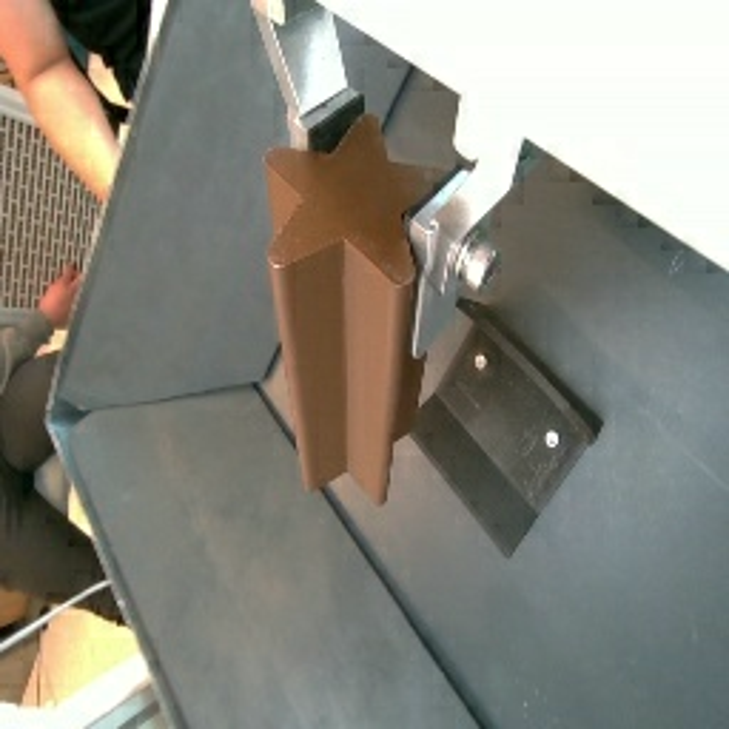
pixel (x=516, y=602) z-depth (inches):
15.2
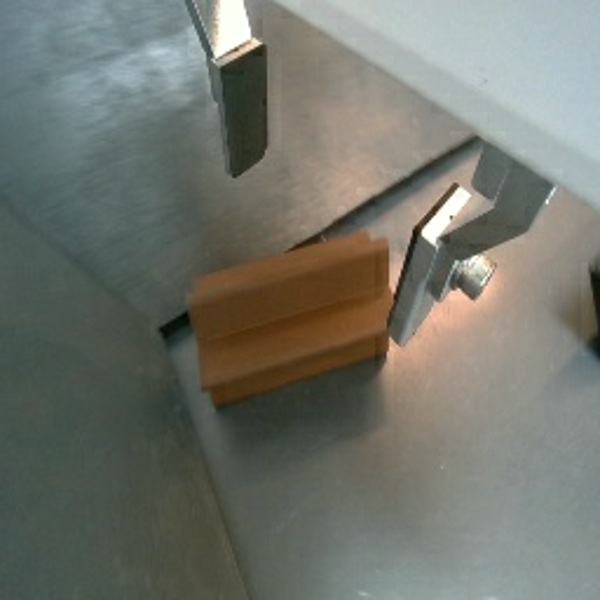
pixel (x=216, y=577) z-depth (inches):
5.7
